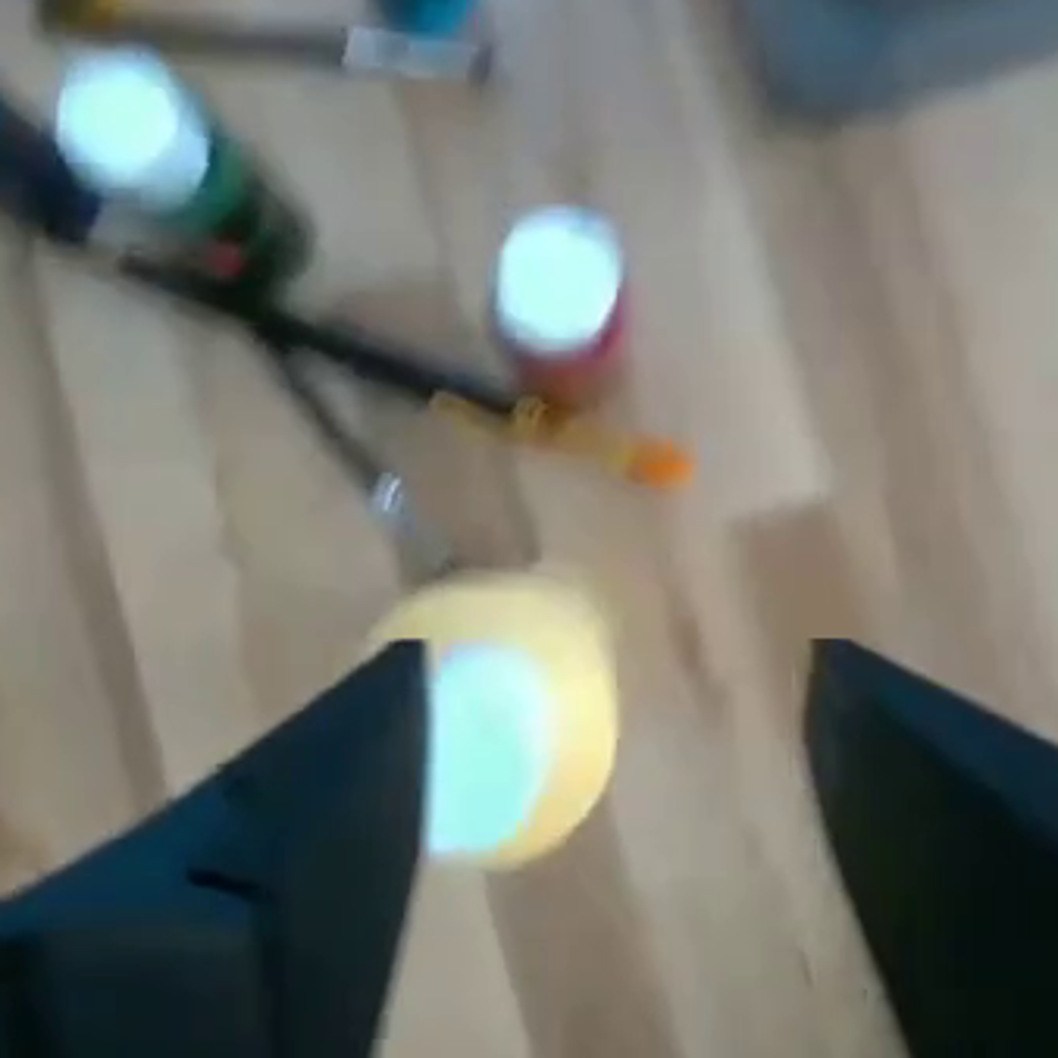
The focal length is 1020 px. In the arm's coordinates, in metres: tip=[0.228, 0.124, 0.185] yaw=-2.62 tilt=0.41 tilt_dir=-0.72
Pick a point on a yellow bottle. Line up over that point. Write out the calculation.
Yellow bottle: at (499, 743)
Where the gripper would land: (663, 582)
Error right in the image ≈ -0.021 m
Error up in the image ≈ -0.015 m
Image right, in the arm's axes = (cos(yaw), sin(yaw)) = (cos(-2.62), sin(-2.62)) = (-0.867, -0.498)
Image up, in the arm's axes = (-sin(yaw), cos(yaw)) = (0.498, -0.867)
Move = error right * image right + error up * image up = -0.021 * (-0.867, -0.498) + (-0.015) * (0.498, -0.867) = (0.011, 0.023) m
Target = tip + move = (0.228, 0.124) + (0.011, 0.023) = (0.239, 0.147) m
Length of the move = sqrt(0.011^2 + 0.023^2) = 0.025 m
Lined up before moving (within 0.02 m)? 0.025 >= 0.02, so no
